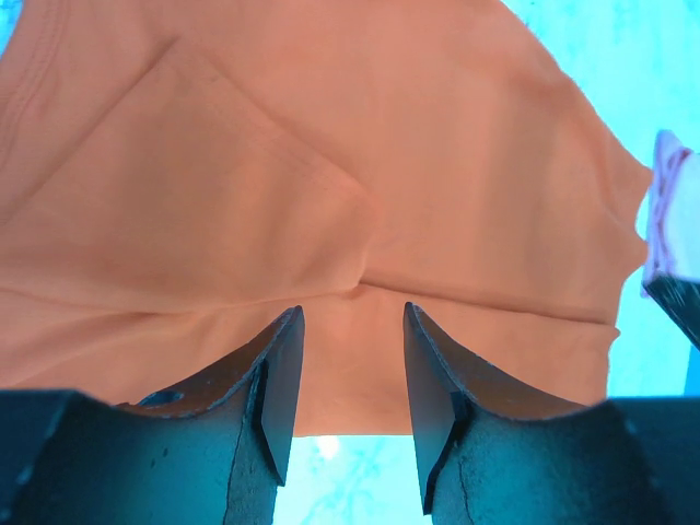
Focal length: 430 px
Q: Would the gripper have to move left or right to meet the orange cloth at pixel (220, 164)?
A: left
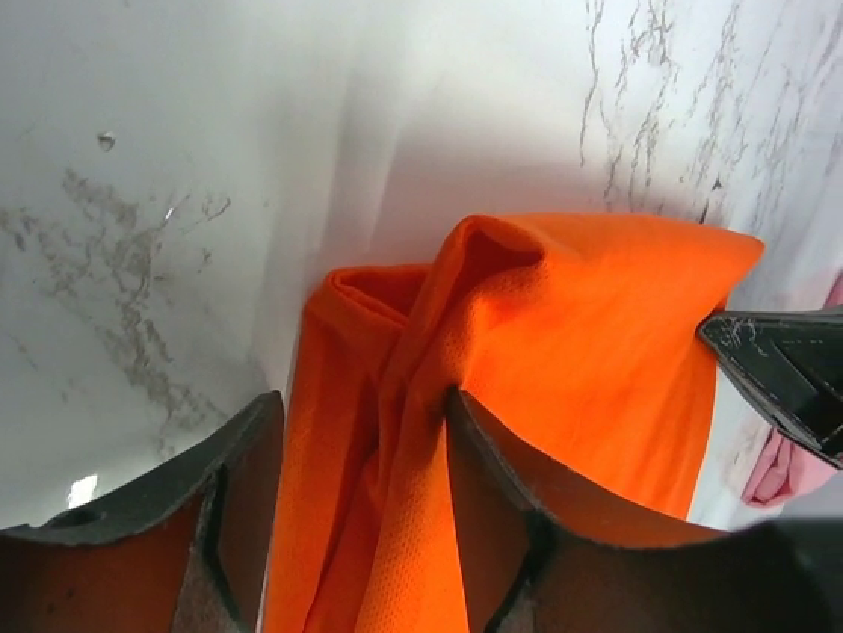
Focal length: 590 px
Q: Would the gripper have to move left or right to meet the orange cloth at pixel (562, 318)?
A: right
